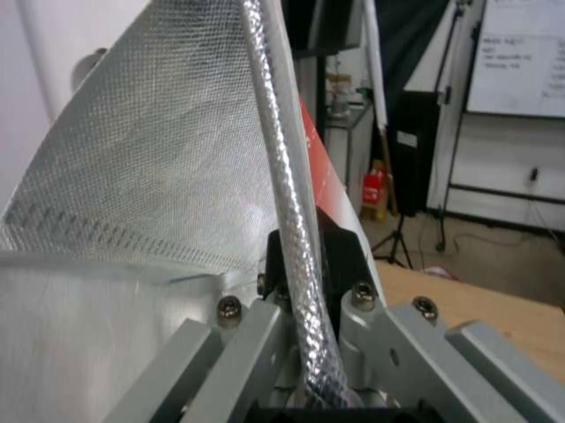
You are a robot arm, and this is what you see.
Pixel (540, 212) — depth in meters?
2.31 m.
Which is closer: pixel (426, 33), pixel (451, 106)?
Pixel (426, 33).
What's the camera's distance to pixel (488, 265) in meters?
2.09 m.
